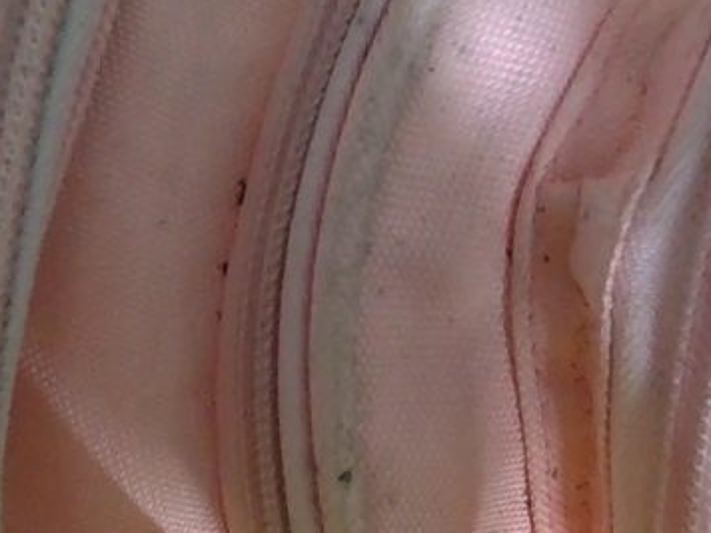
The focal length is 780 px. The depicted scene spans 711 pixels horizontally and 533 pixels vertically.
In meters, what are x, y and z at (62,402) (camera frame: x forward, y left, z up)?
(0.081, 0.031, -0.014)

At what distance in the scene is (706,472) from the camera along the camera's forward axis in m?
0.086

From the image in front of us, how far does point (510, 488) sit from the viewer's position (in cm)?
9.6

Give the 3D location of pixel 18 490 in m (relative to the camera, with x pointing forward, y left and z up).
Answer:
(0.080, 0.036, -0.024)

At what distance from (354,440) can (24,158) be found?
4.5 cm

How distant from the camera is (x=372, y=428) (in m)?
0.087

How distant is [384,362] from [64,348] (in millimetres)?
35

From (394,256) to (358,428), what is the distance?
20mm

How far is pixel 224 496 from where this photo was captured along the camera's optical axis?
3.46 inches

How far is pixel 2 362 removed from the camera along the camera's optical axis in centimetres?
7.0

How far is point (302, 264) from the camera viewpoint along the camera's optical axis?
86mm

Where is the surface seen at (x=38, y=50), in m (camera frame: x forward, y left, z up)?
(0.069, 0.028, 0.019)

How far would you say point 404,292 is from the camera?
8.9 centimetres

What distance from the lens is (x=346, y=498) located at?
0.086 m

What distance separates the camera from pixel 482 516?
9.4 cm

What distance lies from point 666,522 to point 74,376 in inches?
2.71
